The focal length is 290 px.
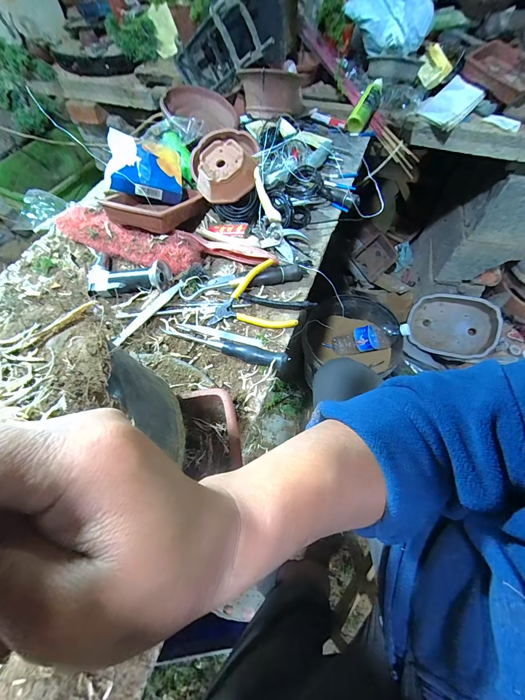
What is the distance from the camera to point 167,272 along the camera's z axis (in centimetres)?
43.5

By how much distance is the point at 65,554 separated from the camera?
3.35 inches

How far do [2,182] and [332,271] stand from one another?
4.865ft

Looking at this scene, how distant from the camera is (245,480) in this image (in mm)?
162

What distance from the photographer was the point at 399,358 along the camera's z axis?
856 millimetres

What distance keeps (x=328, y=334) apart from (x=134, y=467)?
36.10 inches

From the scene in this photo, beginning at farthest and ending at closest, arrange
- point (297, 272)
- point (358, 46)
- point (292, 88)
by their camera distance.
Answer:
point (358, 46), point (292, 88), point (297, 272)

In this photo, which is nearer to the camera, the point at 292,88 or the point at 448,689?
the point at 448,689

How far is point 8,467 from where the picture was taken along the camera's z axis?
0.080 meters

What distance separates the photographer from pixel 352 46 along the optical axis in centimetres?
70.8

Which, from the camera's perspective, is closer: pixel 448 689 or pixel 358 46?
pixel 448 689

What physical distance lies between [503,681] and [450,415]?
0.523ft

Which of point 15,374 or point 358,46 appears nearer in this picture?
point 15,374

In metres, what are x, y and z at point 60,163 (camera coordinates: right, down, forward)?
(-1.060, -0.978, 1.522)

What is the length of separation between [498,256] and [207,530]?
3.684 ft

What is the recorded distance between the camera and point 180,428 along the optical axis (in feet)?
0.844

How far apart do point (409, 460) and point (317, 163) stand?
1.868ft

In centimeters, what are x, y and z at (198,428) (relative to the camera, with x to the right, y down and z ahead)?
(-6.6, 8.1, 30.1)

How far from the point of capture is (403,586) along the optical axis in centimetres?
32.4

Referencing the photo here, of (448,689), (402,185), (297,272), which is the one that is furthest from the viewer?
(402,185)

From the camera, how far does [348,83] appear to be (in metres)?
0.664

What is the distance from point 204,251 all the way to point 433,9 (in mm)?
798

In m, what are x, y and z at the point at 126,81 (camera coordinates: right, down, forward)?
(-0.395, -0.777, 0.837)
